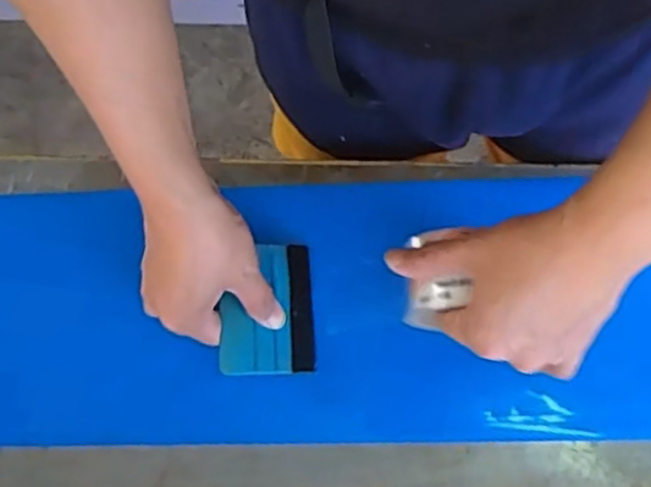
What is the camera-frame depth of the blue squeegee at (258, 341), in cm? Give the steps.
Edge pixels: (266, 244), (266, 375)
Physical size across the line of sight ≈ 9.7 cm
Size in pixels = 375 − 244 = 131 px
Focal length ≈ 720 px
Depth = focal length × physical size / size in pixels = 720 × 9.7 / 131 = 53.3 cm
